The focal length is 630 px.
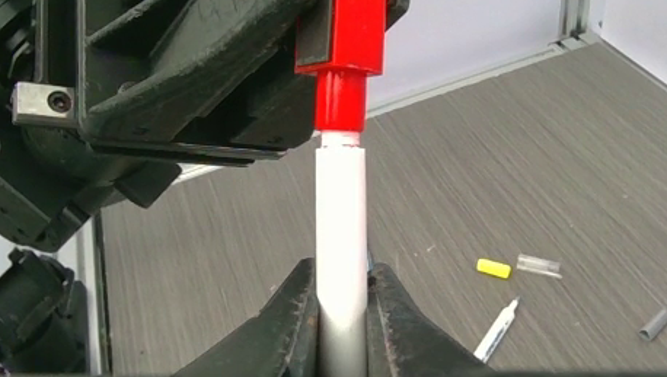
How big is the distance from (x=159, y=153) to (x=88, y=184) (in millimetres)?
124

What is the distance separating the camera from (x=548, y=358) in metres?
0.532

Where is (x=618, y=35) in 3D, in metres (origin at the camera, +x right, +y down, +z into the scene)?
(0.398, -0.213, 0.866)

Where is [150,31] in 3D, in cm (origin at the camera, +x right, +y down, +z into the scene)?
(-4.3, -3.7, 15.0)

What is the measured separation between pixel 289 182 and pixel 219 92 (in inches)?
24.59

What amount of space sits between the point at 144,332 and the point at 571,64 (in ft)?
2.082

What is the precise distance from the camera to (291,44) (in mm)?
125

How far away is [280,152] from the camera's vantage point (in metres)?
0.187

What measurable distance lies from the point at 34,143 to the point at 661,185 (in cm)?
61.2

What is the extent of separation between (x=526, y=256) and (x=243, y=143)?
0.498 m

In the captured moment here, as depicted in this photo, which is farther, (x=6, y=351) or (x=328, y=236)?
(x=6, y=351)

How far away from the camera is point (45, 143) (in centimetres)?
26.2

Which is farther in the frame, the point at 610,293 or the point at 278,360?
the point at 610,293

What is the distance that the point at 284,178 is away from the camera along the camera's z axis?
0.769 metres

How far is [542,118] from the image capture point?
0.771 metres

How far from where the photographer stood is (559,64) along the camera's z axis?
84.9 centimetres

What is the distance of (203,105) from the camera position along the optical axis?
14.6 centimetres

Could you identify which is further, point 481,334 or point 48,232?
point 481,334

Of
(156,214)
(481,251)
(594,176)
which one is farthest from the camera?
(156,214)

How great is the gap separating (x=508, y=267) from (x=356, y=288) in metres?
0.522

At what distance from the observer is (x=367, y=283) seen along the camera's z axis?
12.6cm

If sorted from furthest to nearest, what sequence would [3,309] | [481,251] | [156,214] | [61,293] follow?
1. [156,214]
2. [481,251]
3. [61,293]
4. [3,309]

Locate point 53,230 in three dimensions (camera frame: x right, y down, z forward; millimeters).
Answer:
(-130, 20, 295)
